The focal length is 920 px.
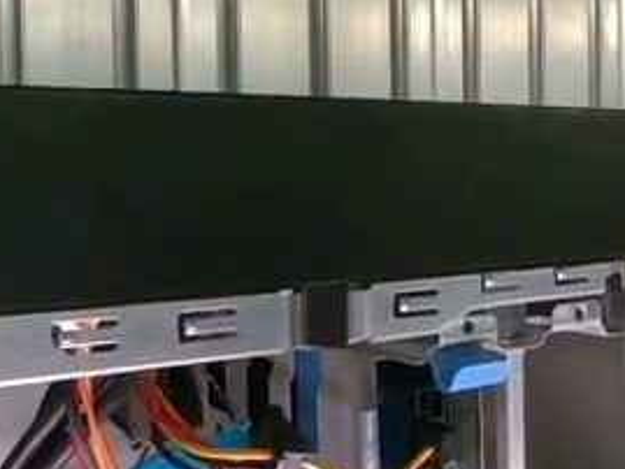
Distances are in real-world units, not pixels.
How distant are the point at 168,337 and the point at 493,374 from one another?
0.270 ft

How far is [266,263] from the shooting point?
0.171 m

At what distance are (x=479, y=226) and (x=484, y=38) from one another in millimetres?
242

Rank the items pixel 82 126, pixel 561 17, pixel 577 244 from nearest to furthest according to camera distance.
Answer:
1. pixel 82 126
2. pixel 577 244
3. pixel 561 17

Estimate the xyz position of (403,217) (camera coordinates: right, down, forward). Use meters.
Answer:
(0.018, -0.004, 0.185)

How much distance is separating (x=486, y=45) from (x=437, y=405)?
0.244 metres

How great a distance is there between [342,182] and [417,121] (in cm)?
2.1

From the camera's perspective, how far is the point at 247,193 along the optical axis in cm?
16.8

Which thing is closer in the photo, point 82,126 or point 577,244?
point 82,126

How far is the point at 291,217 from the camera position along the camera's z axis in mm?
173

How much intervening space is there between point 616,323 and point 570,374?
5.3 centimetres

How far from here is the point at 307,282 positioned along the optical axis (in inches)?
6.90

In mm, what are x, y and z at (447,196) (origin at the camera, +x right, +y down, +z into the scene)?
(28, -8, 190)

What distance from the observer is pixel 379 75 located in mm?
390

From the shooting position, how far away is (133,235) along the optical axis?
15.8 cm

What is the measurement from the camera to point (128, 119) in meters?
0.157

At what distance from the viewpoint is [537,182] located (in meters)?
0.202

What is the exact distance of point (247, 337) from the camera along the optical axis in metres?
0.173

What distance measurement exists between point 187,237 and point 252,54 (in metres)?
0.209

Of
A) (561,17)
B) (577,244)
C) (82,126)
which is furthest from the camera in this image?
(561,17)

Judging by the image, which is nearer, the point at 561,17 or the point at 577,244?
the point at 577,244

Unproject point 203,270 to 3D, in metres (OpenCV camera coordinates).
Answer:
(-0.019, 0.006, 0.165)

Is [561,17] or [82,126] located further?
[561,17]
